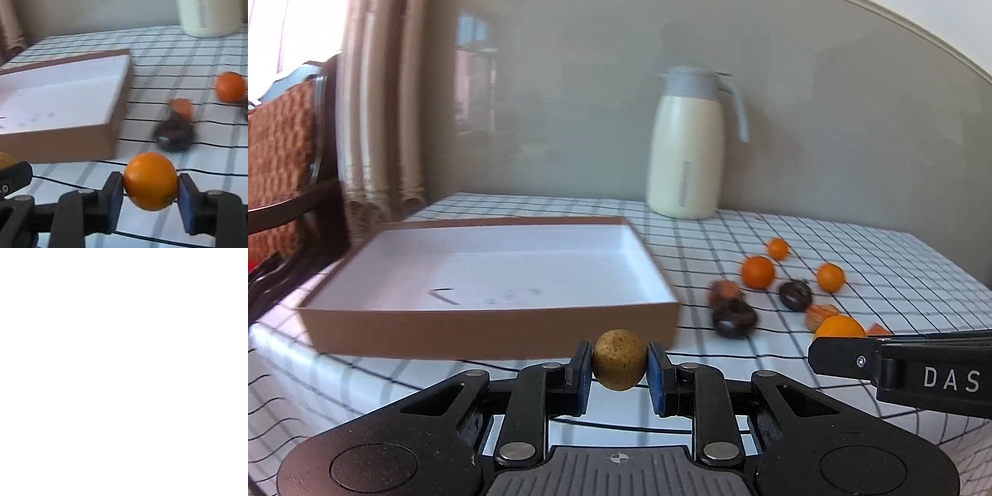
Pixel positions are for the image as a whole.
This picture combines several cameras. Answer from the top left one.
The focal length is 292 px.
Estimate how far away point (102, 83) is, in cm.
46.2
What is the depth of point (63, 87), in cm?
47.6
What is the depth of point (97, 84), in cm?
46.2
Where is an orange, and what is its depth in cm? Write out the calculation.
Location: (150, 180)
Edge pixels: (145, 152), (156, 211)
Span in the image = sqrt((156 - 145)^2 + (211 - 152)^2) = 60 px
Physical span: about 3.0 cm
Depth = focal length * physical span / span in the image = 292 * 3.0 / 60 = 14.6 cm
